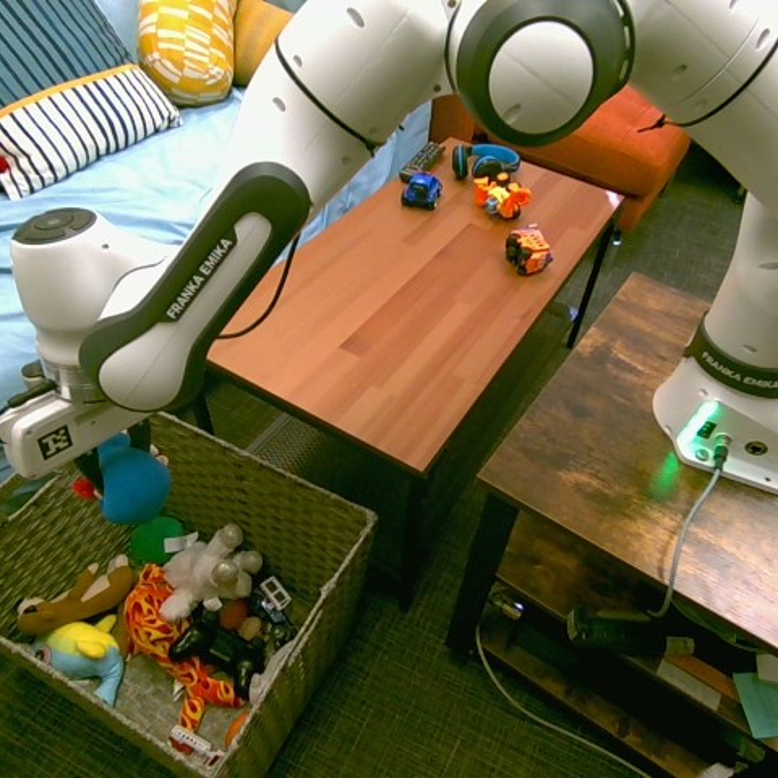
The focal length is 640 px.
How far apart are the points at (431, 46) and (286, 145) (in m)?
0.128
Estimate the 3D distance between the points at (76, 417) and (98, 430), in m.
0.032
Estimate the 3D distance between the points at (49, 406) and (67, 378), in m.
0.039
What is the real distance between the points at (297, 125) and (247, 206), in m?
0.071
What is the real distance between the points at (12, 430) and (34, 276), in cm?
16.4
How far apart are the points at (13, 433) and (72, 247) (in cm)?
20.2
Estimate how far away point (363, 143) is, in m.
0.499
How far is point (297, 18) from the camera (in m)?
0.468
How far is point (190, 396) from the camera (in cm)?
55.8
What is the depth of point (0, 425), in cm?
60.9
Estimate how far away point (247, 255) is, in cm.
49.3
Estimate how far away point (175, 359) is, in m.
0.524
